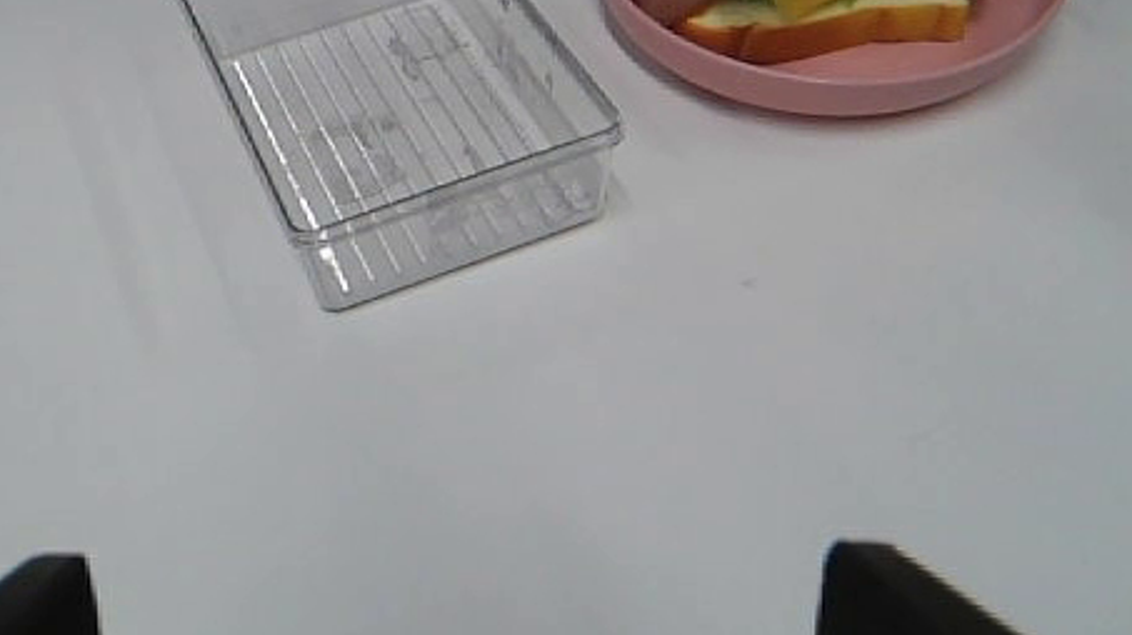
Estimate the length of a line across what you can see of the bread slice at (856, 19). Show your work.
Actual size ≈ 11.9 cm
Edges: (689, 37), (967, 8)
Apparent size = √((967 − 689)² + (37 − 8)²) = 280 px
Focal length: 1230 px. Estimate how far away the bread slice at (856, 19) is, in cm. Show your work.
Depth = focal length × actual size ÷ apparent size = 1230 × 11.9 ÷ 280 = 52.3 cm
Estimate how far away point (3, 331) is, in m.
0.48
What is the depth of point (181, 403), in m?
0.45
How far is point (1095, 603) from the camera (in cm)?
37.8
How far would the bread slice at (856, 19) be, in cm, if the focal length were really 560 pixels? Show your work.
Depth = focal length × actual size ÷ apparent size = 560 × 11.9 ÷ 280 = 23.8 cm
